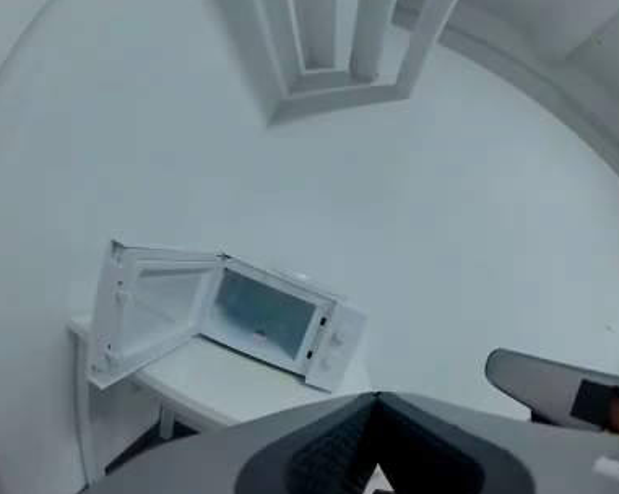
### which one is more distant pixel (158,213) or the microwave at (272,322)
It would be the microwave at (272,322).

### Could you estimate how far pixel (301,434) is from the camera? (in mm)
Somewhere near 69 mm.

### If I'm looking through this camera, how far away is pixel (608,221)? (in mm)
It's 823 mm away.

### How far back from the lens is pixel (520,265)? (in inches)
It's 35.5 in away.

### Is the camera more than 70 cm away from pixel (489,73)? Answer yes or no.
Yes

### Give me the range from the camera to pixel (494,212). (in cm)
94.9 cm, roughly.

